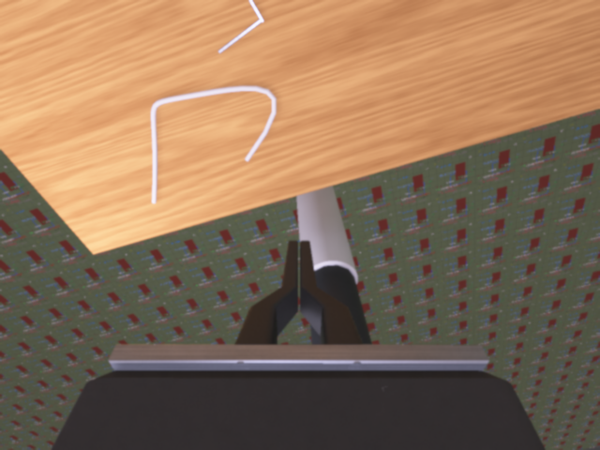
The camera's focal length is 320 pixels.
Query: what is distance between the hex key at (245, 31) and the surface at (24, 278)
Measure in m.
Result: 2.01 m
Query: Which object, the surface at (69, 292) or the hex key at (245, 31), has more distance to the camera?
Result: the surface at (69, 292)
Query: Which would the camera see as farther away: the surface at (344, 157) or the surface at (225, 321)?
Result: the surface at (225, 321)
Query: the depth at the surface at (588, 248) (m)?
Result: 1.77 m
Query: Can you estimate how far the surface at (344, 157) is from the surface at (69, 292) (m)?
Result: 1.93 m
